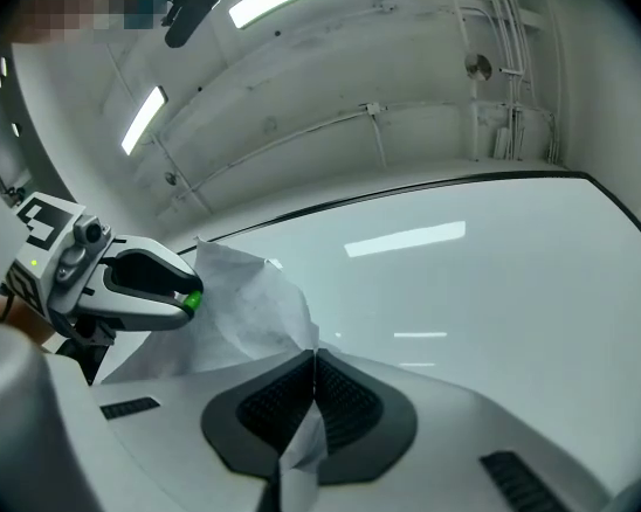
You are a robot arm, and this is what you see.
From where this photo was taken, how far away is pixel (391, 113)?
45.3 in

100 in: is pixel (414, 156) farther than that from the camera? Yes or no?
No

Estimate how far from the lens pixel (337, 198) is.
52.4 in

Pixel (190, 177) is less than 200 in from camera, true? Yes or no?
Yes

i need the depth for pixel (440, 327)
4.3 in

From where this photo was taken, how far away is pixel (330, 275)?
7.3 in

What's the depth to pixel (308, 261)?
8.5 in

